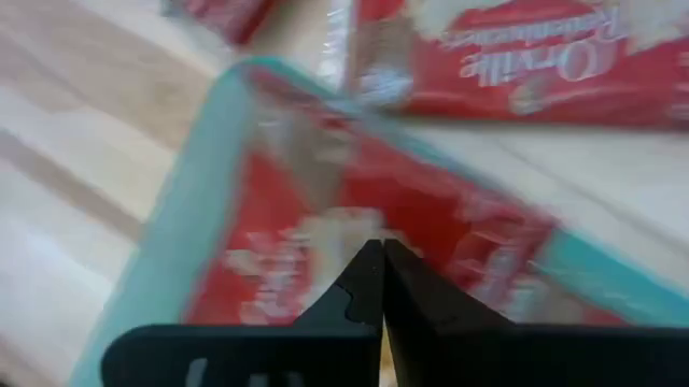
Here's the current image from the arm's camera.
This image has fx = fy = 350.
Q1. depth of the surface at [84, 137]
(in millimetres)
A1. I'd say 194 mm.

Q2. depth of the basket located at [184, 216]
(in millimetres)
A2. I'd say 185 mm.

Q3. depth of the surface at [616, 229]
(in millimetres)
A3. I'd say 154 mm.

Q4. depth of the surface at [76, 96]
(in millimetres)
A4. I'd say 193 mm.

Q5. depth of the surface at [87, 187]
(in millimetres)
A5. I'd say 195 mm.

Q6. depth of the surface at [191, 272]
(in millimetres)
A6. I'd say 185 mm.

